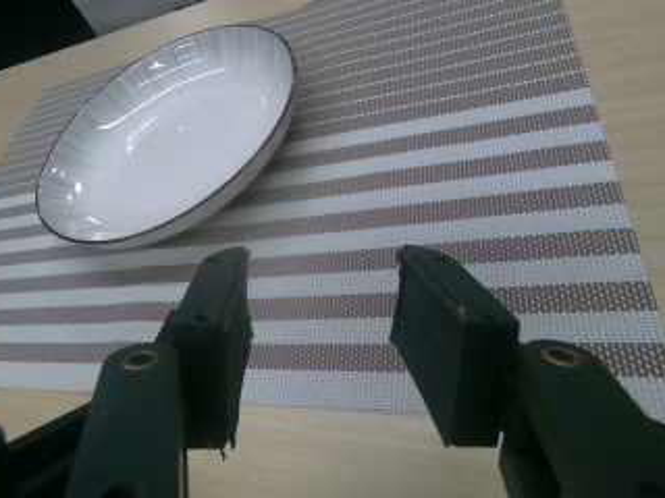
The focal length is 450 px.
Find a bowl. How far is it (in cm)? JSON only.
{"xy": [171, 140], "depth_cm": 31.2}
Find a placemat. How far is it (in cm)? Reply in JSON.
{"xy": [443, 154], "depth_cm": 22.2}
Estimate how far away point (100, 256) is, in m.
0.280
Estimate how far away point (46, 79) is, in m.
0.476
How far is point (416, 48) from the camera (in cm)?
27.6
